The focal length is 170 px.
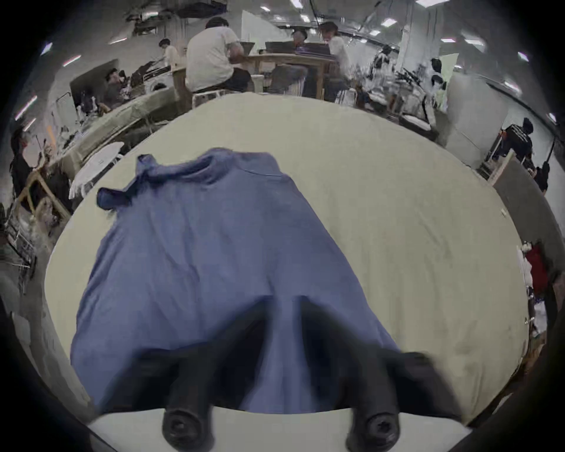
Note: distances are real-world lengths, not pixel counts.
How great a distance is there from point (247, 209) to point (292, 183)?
81 mm

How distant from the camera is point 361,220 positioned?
22.9cm

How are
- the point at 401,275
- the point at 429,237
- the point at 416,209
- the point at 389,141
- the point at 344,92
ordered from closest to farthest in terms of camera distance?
the point at 401,275 → the point at 429,237 → the point at 416,209 → the point at 389,141 → the point at 344,92

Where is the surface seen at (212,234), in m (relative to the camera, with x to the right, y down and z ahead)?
(-0.086, 0.010, 0.191)

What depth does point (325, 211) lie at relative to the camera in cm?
23.4

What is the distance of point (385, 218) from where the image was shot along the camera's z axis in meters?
0.235

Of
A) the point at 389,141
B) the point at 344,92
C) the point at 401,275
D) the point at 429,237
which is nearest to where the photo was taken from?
the point at 401,275

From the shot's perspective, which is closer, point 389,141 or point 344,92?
point 389,141

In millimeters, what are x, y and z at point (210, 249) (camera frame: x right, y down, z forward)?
(-83, 26, 180)

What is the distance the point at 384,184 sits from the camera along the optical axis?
0.945 feet

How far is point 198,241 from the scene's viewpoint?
0.607ft

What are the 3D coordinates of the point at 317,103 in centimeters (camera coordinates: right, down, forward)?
(16.2, -57.4, 63.2)

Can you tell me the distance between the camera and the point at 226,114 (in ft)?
1.587

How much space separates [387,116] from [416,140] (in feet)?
9.725

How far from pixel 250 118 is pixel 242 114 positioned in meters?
0.061

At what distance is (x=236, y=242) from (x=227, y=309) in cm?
7.9

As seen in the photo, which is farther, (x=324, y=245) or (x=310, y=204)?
(x=310, y=204)

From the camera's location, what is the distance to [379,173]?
31.0cm

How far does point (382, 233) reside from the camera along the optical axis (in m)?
0.217

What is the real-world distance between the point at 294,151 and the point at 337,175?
10.7 cm

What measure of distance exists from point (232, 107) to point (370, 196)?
2.043 feet

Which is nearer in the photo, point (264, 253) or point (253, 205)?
point (264, 253)

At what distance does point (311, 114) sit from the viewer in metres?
0.510
